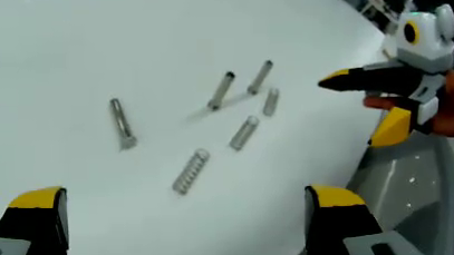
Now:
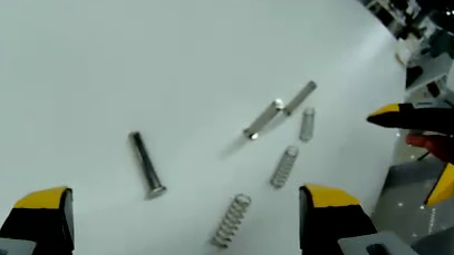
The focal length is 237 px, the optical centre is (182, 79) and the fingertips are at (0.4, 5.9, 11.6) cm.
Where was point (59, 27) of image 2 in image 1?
[59, 29]
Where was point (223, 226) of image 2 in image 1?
[185, 176]
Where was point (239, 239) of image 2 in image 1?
[198, 188]
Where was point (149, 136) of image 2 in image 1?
[126, 103]
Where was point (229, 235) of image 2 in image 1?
[189, 184]
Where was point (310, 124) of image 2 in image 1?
[274, 101]
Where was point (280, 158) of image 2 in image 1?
[241, 126]
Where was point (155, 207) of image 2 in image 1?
[128, 155]
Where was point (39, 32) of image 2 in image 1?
[42, 33]
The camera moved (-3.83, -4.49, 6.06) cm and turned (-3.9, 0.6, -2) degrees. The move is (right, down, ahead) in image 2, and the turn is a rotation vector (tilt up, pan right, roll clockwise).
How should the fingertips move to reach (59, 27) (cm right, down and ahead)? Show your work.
In image 1: (59, 29)
Lens distortion: too large to triangulate
Depth by eye ≈ 26.9 cm
Right of the camera ≈ -15.7 cm
Down from the camera ≈ -6.7 cm
From the fingertips = (right, down, depth) − fingertips = (-15.7, -6.7, 26.9) − (0.4, 5.9, 11.6) = (-16.1, -12.6, 15.3) cm
Is that point where the fingertips would close? no
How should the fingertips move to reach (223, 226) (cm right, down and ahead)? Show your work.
In image 1: (185, 176)
Lens distortion: too large to triangulate
Depth by eye ≈ 17.0 cm
Right of the camera ≈ 3.5 cm
Down from the camera ≈ 12.4 cm
From the fingertips = (right, down, depth) − fingertips = (3.5, 12.4, 17.0) − (0.4, 5.9, 11.6) = (3.1, 6.5, 5.4) cm
Is that point where the fingertips would close? no
